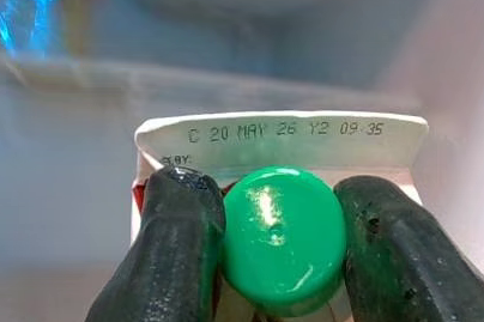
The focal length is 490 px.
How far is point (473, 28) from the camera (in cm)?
27.1
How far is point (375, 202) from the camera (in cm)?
8.4
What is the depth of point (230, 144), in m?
0.11
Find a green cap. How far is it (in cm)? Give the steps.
Pixel: (285, 226)
Endpoints: (282, 315), (285, 168)
Span in the image = √((285 - 282)² + (315 - 168)²) = 147 px
True span ≈ 2.7 cm
Depth = focal length × true span / span in the image = 490 × 2.7 / 147 = 9.0 cm
